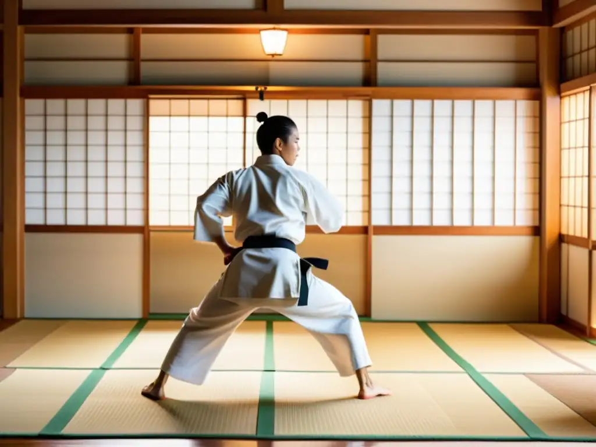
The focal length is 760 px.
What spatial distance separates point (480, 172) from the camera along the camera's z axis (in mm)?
6090

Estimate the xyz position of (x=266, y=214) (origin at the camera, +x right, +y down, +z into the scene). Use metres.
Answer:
(-0.14, -0.04, 3.53)

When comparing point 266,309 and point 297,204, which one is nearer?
point 297,204

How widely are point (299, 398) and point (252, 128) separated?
2841 millimetres

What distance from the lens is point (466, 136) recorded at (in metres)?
6.09

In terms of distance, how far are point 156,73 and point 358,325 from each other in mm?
3273

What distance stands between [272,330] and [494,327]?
1.70 m

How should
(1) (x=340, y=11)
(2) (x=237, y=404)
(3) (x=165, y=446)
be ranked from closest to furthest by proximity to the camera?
(3) (x=165, y=446)
(2) (x=237, y=404)
(1) (x=340, y=11)

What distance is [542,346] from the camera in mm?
5156

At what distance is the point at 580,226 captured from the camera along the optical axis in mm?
5633

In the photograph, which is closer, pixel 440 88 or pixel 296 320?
pixel 296 320

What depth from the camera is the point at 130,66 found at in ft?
20.1

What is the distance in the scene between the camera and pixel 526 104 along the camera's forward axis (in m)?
6.09

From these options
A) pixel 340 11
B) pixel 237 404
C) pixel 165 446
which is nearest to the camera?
pixel 165 446

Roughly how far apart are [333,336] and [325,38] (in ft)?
10.3

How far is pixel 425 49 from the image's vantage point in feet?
20.0

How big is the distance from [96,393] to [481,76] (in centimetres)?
393

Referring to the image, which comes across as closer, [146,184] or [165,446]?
[165,446]

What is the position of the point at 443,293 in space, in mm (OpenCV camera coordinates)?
(1156, 558, 6086)

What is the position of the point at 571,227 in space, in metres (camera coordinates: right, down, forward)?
(2.08, 0.03, 5.82)

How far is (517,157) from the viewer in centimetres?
609

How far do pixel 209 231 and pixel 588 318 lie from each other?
3.19 m

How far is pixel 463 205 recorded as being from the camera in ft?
20.0
